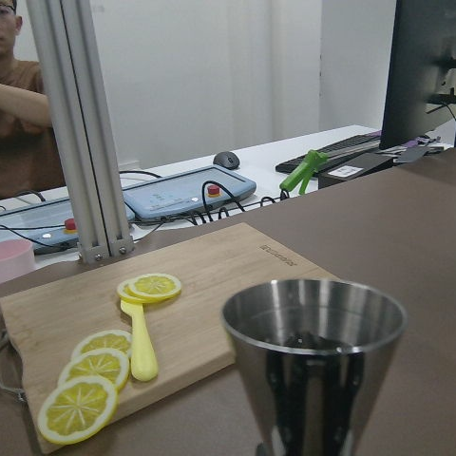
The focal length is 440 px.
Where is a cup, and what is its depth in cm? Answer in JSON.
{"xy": [313, 341], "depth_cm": 12.1}
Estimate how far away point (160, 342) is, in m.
0.422
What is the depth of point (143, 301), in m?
0.469
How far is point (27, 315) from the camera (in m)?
0.467
